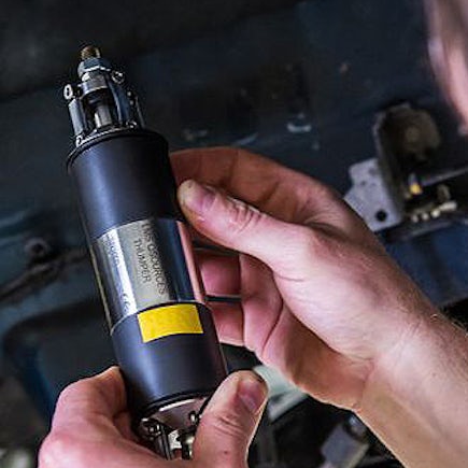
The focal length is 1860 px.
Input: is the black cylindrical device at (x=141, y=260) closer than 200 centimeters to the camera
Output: Yes
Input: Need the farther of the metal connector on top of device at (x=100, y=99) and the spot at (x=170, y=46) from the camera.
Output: The spot at (x=170, y=46)
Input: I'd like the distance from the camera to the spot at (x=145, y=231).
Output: 76.9 centimeters
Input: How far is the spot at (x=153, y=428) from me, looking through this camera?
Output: 76.2 centimeters
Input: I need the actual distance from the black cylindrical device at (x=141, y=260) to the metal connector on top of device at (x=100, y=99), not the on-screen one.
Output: 7.2 centimeters
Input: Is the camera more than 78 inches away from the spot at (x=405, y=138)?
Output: No
